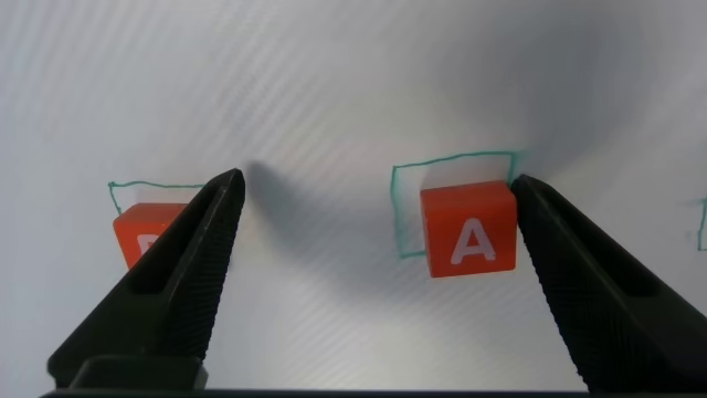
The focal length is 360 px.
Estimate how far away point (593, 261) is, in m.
0.08
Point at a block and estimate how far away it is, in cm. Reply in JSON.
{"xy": [470, 216], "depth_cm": 11.7}
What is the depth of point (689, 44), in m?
0.10
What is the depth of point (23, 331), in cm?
17.6
